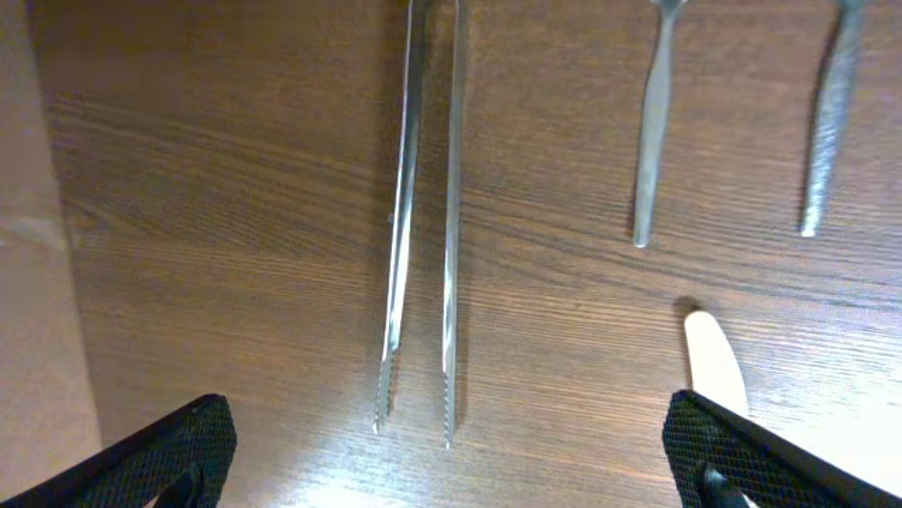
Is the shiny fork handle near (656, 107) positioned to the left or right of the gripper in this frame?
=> right
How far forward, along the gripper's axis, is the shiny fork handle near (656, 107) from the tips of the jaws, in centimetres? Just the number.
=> 13.5
